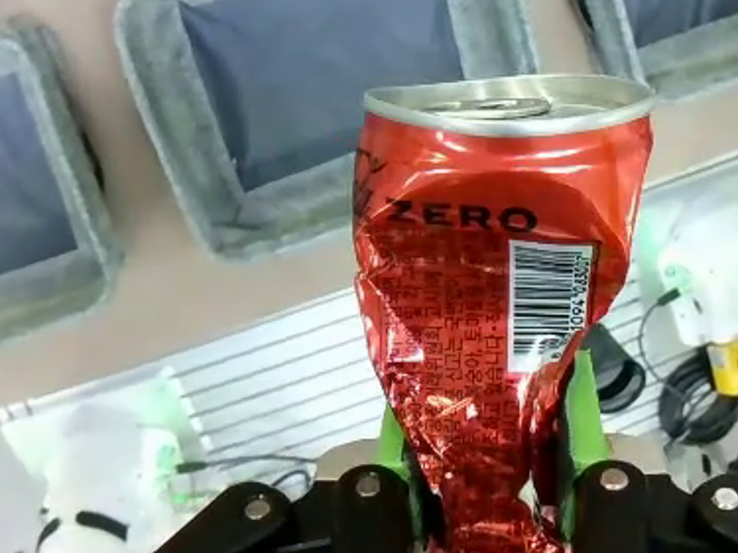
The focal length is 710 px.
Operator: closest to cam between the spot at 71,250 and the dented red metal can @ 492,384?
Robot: dented red metal can @ 492,384
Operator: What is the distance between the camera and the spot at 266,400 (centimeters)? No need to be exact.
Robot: 85
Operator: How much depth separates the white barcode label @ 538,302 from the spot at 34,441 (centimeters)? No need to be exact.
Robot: 70
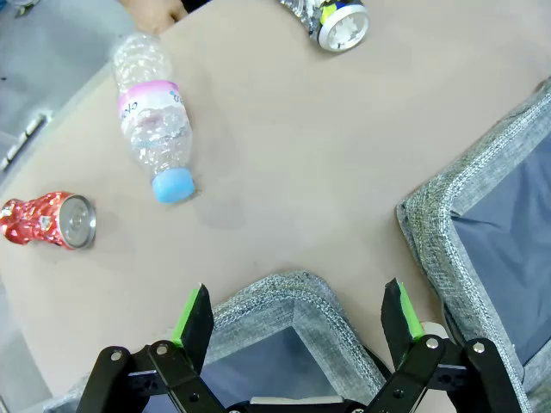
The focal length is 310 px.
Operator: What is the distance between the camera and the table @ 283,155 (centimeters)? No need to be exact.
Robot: 25
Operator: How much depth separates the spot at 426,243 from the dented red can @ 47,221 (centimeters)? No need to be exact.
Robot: 7
